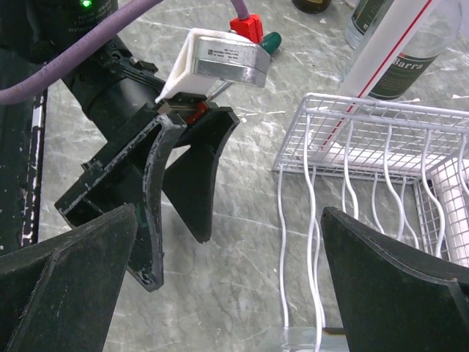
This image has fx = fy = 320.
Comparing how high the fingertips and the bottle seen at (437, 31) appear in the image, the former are lower.
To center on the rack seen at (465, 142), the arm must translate right.
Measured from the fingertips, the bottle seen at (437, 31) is 36 centimetres away.
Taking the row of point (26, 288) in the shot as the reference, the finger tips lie above it.
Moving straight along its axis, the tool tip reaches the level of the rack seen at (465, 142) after 15 centimetres.
